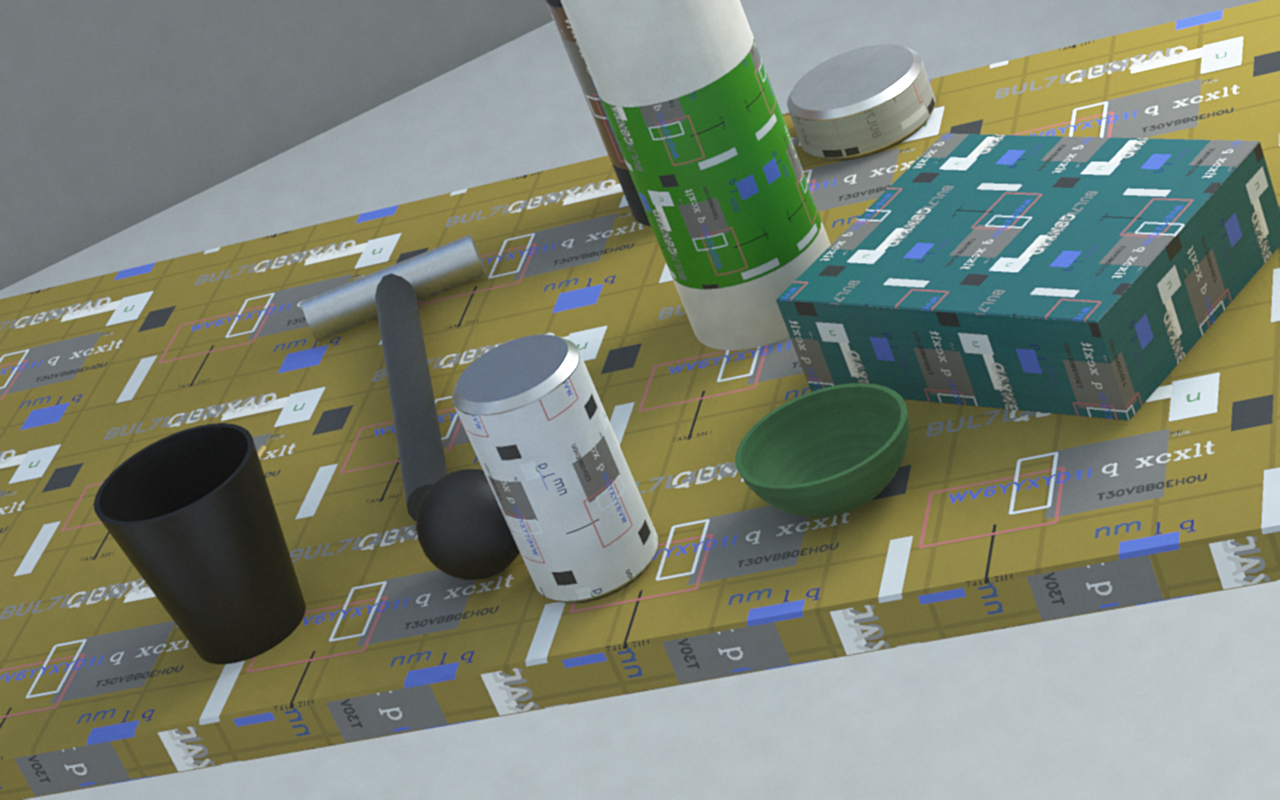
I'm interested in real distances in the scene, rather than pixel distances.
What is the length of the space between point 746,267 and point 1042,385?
0.701ft

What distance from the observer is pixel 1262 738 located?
2466 mm

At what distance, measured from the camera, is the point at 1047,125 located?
1838mm

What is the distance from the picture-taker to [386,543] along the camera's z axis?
66.79 inches

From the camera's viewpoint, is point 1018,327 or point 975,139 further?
point 975,139

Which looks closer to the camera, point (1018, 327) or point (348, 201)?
point (1018, 327)

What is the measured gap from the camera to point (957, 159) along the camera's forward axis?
1708mm

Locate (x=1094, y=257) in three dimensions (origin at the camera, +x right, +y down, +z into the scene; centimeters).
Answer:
(22.3, -7.0, 156.6)

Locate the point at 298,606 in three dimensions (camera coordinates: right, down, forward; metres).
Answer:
(-0.177, 0.107, 1.656)

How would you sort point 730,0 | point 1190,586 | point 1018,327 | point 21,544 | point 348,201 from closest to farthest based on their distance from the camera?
point 1190,586 < point 1018,327 < point 730,0 < point 21,544 < point 348,201

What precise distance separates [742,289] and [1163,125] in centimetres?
26.6

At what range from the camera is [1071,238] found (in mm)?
1590

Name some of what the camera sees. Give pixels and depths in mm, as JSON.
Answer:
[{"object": "cup", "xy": [207, 542], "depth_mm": 1600}, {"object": "box", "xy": [1037, 271], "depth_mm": 1574}]

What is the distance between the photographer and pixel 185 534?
1.594m

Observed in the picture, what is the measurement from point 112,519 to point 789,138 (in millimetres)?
416

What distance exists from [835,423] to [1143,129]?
31.3cm

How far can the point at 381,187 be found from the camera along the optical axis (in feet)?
13.054

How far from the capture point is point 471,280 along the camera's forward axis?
192.7cm
